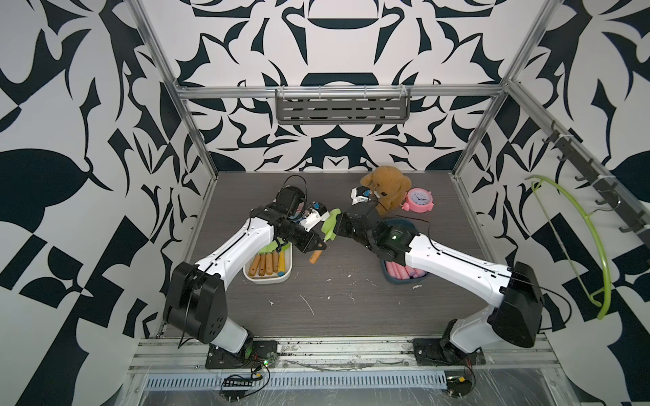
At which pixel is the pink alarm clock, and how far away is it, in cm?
(417, 200), 110.1 cm
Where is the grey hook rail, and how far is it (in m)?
(636, 221), 0.514 m
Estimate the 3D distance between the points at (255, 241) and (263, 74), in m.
0.651
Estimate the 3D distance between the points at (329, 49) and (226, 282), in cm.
77.7
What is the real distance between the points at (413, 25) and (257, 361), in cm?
110.9
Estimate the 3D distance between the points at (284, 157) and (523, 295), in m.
1.002
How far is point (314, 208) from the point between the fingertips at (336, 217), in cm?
8.1
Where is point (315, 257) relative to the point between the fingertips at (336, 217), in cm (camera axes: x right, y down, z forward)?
-6.5, 13.0, 1.7
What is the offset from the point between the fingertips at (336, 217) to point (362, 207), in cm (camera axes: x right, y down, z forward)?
5.2, -3.7, -21.0
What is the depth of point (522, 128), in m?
0.880
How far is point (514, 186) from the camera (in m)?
0.907
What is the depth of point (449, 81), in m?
0.942
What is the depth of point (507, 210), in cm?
94.3
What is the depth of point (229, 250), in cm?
50.2
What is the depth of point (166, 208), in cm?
92.0
